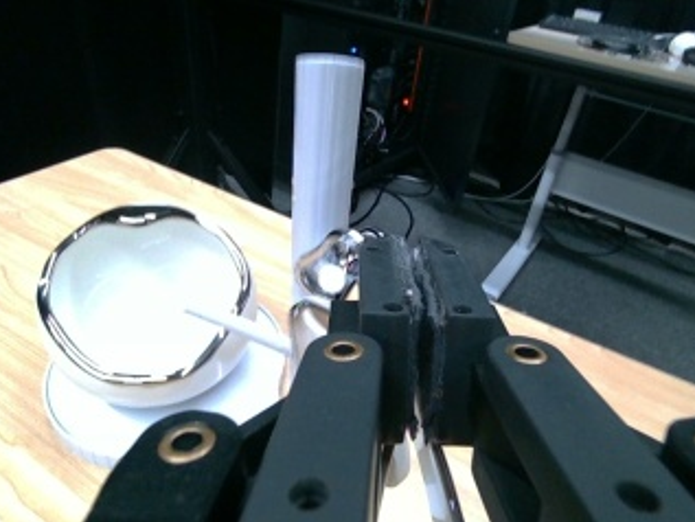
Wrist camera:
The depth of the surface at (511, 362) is 6.9 centimetres.
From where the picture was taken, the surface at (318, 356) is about 7.1 centimetres away.
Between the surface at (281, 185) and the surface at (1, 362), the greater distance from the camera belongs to the surface at (281, 185).
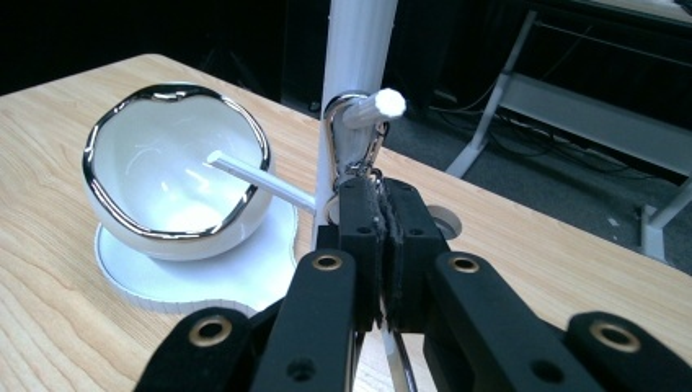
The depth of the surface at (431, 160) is 155.1 centimetres.
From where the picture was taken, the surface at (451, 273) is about 6.9 centimetres away.
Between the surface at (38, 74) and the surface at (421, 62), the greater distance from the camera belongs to the surface at (421, 62).
